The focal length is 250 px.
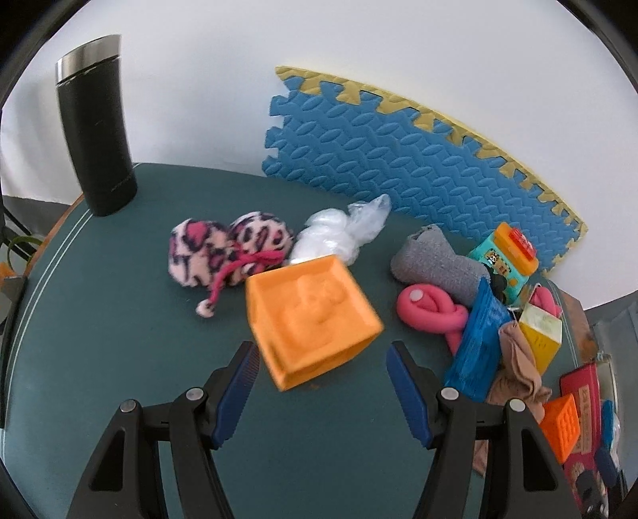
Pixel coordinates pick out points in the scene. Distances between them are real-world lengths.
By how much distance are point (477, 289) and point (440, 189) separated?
176 mm

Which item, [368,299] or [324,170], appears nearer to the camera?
[368,299]

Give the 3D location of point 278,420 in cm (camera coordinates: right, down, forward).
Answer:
(-2.6, 8.7, 13.1)

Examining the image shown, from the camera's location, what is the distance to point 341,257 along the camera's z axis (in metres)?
0.163

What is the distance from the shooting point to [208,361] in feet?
0.463

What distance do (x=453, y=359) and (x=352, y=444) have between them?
114 mm

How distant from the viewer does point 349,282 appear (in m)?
0.135

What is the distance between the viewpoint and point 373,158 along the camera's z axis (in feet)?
0.927

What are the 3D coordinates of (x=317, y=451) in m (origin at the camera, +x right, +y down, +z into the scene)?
(-0.003, 0.106, 0.124)

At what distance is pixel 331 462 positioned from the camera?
0.121 metres

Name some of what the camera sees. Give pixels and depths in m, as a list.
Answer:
- pale orange cube (311,315): 0.121 m

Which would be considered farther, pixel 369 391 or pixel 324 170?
pixel 324 170

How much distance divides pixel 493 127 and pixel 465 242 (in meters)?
0.173

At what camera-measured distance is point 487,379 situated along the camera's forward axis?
14.4 cm

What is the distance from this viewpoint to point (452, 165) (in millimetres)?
266

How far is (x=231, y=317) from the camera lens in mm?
163

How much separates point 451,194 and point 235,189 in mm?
284

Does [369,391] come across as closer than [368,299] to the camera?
Yes
